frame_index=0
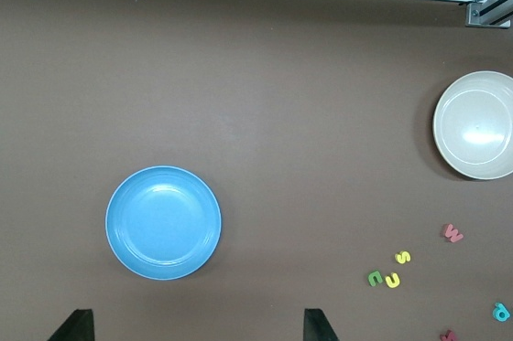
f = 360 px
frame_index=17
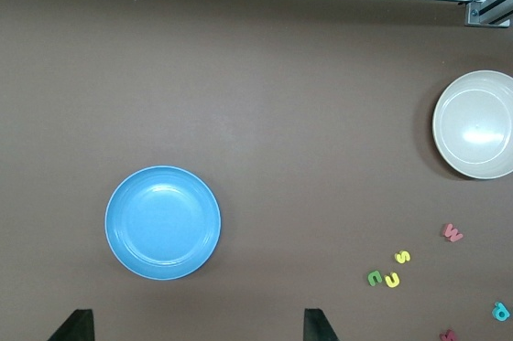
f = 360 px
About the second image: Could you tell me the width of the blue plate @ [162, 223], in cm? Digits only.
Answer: 19.9
